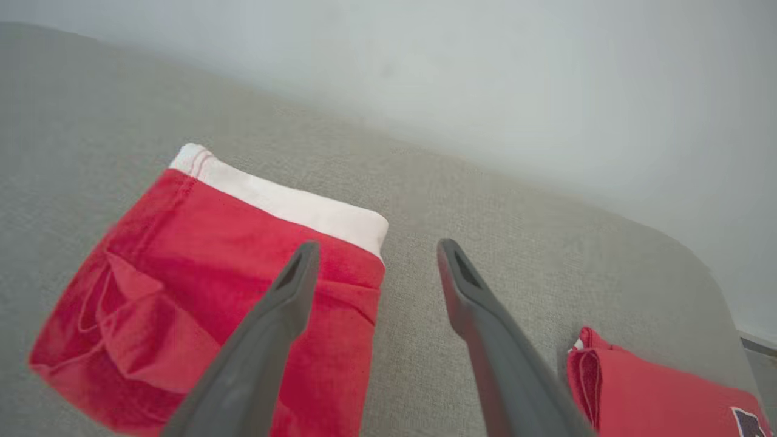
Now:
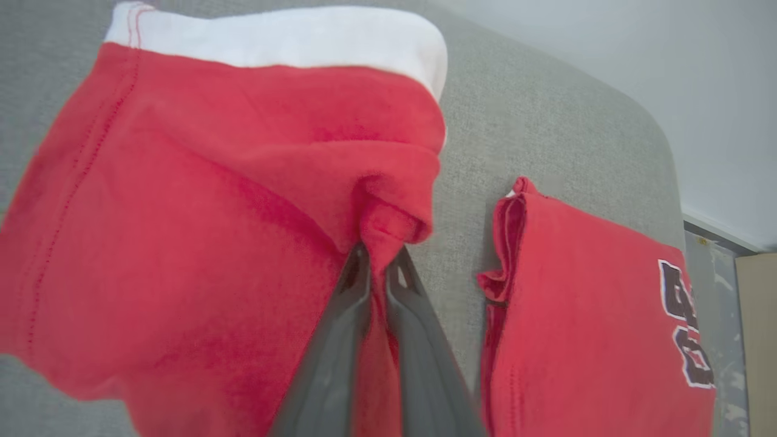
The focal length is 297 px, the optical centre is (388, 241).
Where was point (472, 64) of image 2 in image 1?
[525, 221]
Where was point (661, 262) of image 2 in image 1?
[735, 410]
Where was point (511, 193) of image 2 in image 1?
[579, 342]
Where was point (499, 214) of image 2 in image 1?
[573, 366]
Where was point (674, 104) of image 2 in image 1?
[709, 234]
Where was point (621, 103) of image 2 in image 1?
[660, 244]
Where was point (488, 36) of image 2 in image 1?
[534, 196]
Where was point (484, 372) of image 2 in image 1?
out of view
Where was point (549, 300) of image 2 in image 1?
out of view
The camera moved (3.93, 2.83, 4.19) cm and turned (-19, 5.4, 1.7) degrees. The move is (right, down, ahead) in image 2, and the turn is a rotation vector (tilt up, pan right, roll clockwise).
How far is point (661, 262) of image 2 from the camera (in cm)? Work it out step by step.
In image 1: (735, 410)
Lens distortion: too large to triangulate
Estimated depth ≈ 22.5 cm
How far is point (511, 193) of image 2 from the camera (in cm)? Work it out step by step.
In image 1: (579, 342)
Lens distortion: small
With the camera's turn undone = (579, 342) rotated by (19, -5.4, -1.7) degrees = (535, 233)
Disparity in y = 233 − 193 = 40 px
Pixels from centre = 233 − 241 = -8 px
Depth = (focal length × move down − pixels from centre × move ahead) / disparity = (297 × 2.83 − (-8) × 4.19) / 40 = (840.51 − (-33.52)) / 40 = 874.03 / 40 = 21.9 cm
